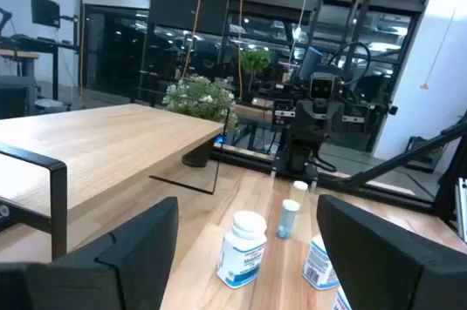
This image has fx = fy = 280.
Q1. Is the small bottle located at x=290, y=207 currently to the left of your hand? Answer yes or no.
A1. No

Q2. Does the distance from the fingertips to the white bottle located at x=245, y=239, in a straight line, come to more than 4.1 inches? Answer yes or no.
A2. Yes

